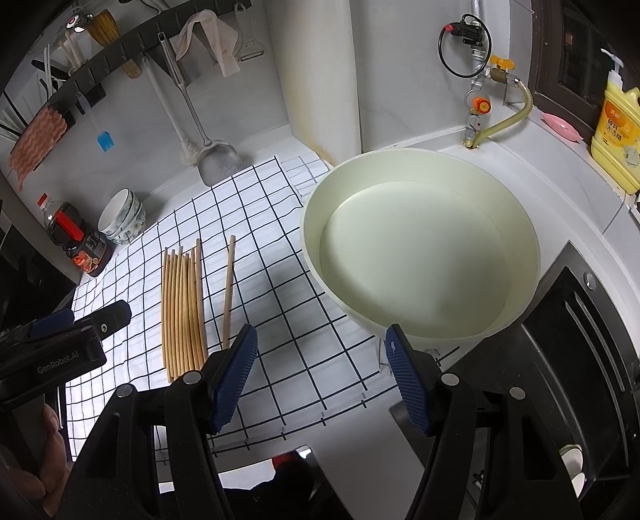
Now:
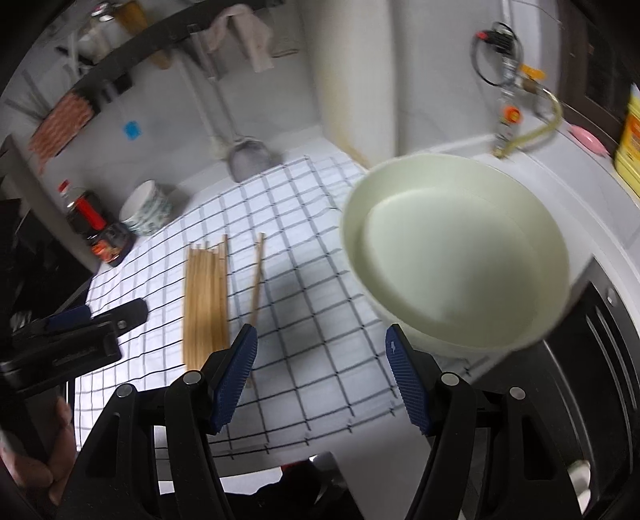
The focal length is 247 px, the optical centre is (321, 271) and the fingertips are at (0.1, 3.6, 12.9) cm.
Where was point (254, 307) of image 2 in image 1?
[227, 308]
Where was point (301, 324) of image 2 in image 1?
[272, 322]
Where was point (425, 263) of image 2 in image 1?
[390, 259]
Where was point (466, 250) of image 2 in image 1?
[433, 243]
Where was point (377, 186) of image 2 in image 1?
[340, 183]
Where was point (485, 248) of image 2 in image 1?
[452, 239]
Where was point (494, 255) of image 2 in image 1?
[462, 246]
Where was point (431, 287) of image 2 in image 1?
[398, 283]
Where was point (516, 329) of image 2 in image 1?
[488, 317]
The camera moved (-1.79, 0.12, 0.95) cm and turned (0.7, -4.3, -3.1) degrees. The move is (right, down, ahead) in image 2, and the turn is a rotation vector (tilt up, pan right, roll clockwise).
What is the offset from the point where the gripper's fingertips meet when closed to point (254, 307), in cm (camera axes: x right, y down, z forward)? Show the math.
Same point in image 1: (227, 308)
Lens distortion: small
With the camera's turn undone = (227, 308) rotated by (-0.7, 4.3, 3.1) degrees = (246, 306)
Disparity in x = 246 - 254 = -8 px, too small to triangulate
Estimated depth ~ 31.9 cm
Right of the camera ~ -8.9 cm
Down from the camera ~ 4.8 cm
Offset = (right, down, depth) - fingertips = (-8.9, 4.8, 31.9) - (0.1, 3.6, 12.9) = (-9.0, 1.2, 19.0) cm
Between the fingers? no
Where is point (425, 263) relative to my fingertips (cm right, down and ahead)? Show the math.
Same point in image 1: (390, 259)
Lens distortion: too large to triangulate
Estimated depth ~ 27.8 cm
Right of the camera ~ 12.5 cm
Down from the camera ~ -1.0 cm
Offset = (right, down, depth) - fingertips = (12.5, -1.0, 27.8) - (0.1, 3.6, 12.9) = (12.4, -4.6, 14.9) cm
Between the fingers? no
